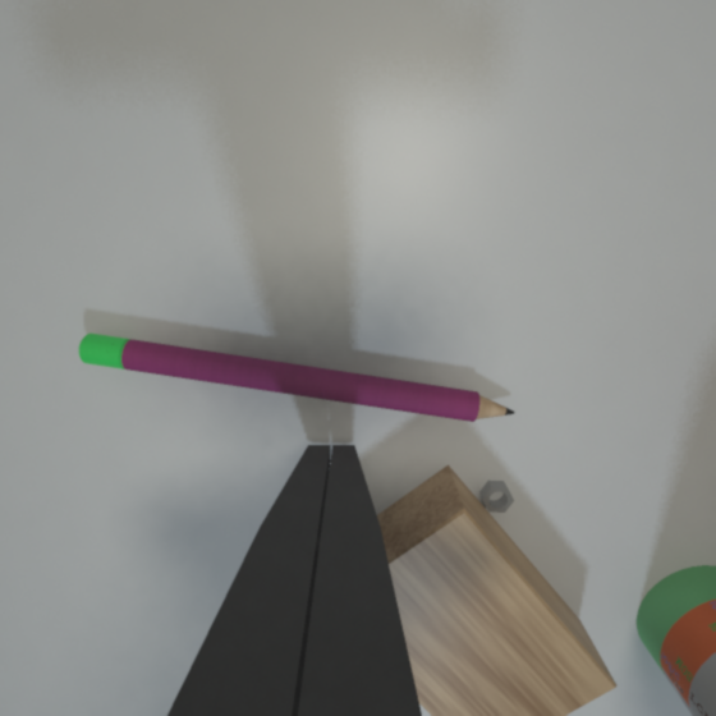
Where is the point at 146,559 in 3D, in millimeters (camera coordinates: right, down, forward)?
(-80, 76, 173)

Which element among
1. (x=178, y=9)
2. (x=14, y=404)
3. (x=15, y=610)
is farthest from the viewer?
(x=15, y=610)

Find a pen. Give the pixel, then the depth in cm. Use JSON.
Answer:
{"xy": [287, 377], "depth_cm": 14.3}

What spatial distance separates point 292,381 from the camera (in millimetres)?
143

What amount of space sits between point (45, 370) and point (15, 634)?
4.53 inches

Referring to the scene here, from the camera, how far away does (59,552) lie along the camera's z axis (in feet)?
0.566

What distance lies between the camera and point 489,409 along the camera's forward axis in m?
0.146

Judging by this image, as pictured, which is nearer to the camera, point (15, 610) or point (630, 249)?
point (630, 249)

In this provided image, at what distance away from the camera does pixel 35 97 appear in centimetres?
13.3

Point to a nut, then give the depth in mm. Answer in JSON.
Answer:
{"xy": [501, 501], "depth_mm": 161}

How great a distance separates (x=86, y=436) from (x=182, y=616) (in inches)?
3.18

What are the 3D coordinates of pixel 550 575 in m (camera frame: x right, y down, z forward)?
(0.072, 0.082, 0.171)

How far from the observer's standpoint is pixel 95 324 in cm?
15.0

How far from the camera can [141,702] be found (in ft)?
0.625

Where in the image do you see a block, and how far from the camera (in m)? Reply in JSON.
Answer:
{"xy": [482, 613], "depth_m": 0.142}

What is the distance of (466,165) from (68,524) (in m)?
0.187

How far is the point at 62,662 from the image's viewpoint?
186mm

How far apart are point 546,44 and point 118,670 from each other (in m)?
0.270

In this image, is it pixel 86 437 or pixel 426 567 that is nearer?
pixel 426 567

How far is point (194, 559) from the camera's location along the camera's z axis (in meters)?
0.172
